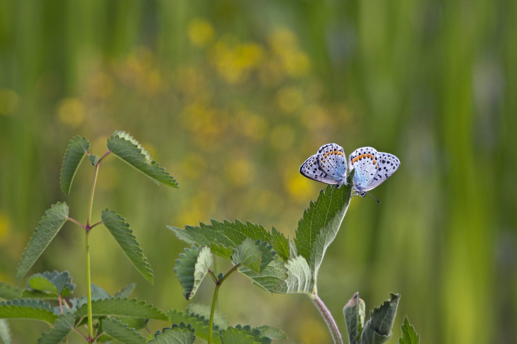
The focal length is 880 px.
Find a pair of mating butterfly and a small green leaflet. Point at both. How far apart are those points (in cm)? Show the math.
Pair of mating butterfly: at (357, 161), depth ≈ 31.7 cm
Small green leaflet: at (43, 236), depth ≈ 24.8 cm
Difference in the image plane ≈ 9.9 cm
Depth difference = 31.7 - 24.8 = 6.9 cm
Distance = √(difference in the image plane² + depth difference²) = √(9.9² + 6.9²) = 12.1 cm
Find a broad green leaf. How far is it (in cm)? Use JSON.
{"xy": [322, 224], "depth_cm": 25.0}
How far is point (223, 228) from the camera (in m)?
0.24
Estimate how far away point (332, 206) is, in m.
0.25
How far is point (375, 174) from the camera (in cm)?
31.7
